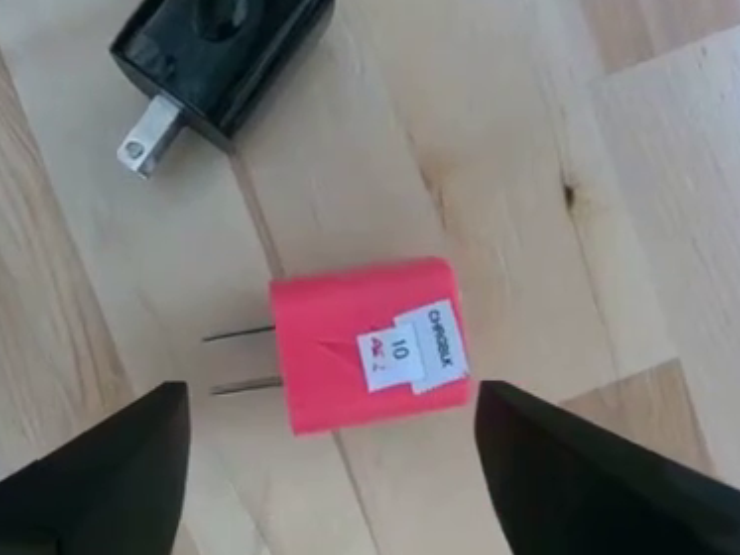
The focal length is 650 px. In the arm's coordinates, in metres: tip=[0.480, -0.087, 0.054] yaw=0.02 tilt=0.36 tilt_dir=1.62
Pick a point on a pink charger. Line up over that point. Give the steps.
Pink charger: pixel (375, 365)
Spot straight below the gripper: (331, 394)
Error right in the image ~ 0.008 m
Error up in the image ~ 0.006 m
Image right, in the arm's axes = (cos(yaw), sin(yaw)) = (cos(0.02), sin(0.02)) = (1.000, 0.020)
Image up, in the arm's axes = (-sin(yaw), cos(yaw)) = (-0.020, 1.000)
Move = error right * image right + error up * image up = 0.008 * (1.000, 0.020) + 0.006 * (-0.020, 1.000) = (0.008, 0.006) m
Goal = tip + move = (0.480, -0.087) + (0.008, 0.006) = (0.488, -0.081) m
Distance to move = sqrt(0.008**2 + 0.006**2) = 0.010 m
Lined up before the move (within 0.02 m)? 0.010 < 0.02, so yes
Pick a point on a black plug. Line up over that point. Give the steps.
Black plug: pixel (233, 8)
Spot straight below the gripper: (331, 394)
Error right in the image ~ -0.019 m
Error up in the image ~ 0.077 m
Image right, in the arm's axes = (cos(yaw), sin(yaw)) = (cos(0.02), sin(0.02)) = (1.000, 0.020)
Image up, in the arm's axes = (-sin(yaw), cos(yaw)) = (-0.020, 1.000)
Move = error right * image right + error up * image up = -0.019 * (1.000, 0.020) + 0.077 * (-0.020, 1.000) = (-0.021, 0.077) m
Goal = tip + move = (0.480, -0.087) + (-0.021, 0.077) = (0.459, -0.010) m
Distance to move = sqrt((-0.021)**2 + 0.077**2) = 0.080 m
Lined up before the move (within 0.02 m)? 0.080 >= 0.02, so no
